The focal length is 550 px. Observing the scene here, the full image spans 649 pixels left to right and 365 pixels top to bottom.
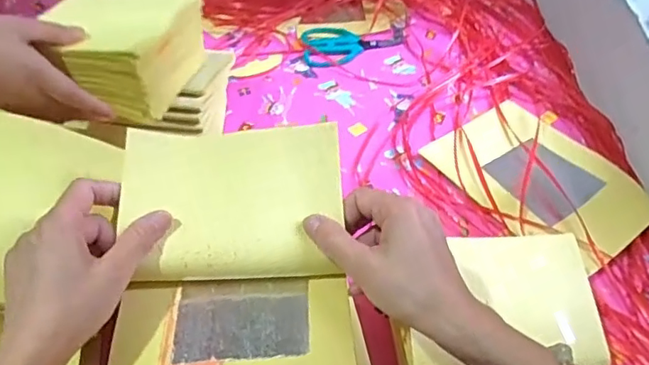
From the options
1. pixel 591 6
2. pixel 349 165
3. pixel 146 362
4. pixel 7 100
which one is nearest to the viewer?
pixel 146 362

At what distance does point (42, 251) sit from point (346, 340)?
198 millimetres

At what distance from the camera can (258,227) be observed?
1.305 feet

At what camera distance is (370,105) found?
0.73 m

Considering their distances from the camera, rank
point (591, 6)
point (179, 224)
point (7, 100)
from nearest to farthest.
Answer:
1. point (179, 224)
2. point (7, 100)
3. point (591, 6)

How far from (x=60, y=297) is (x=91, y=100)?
0.726 ft

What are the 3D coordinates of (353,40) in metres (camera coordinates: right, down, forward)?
(0.043, -0.208, 0.810)

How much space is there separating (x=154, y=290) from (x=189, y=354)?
0.197 feet

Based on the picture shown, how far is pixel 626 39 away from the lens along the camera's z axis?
2.207ft

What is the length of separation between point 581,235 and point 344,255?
0.33m

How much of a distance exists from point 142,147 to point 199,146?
0.04m

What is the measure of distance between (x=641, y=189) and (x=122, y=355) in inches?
22.23

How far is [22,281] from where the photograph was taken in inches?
13.16

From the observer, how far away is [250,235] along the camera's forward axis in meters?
0.40

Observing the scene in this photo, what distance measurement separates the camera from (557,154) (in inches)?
25.28

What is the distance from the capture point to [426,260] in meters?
0.34

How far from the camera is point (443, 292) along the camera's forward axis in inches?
13.05

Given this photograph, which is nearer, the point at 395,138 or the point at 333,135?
the point at 333,135

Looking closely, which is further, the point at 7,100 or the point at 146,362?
the point at 7,100

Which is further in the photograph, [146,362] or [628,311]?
[628,311]

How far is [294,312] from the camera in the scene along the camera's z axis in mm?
382

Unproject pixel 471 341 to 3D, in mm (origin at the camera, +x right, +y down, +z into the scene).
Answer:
(86, 92, 321)

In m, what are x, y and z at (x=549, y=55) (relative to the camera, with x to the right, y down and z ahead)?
(0.320, -0.181, 0.785)
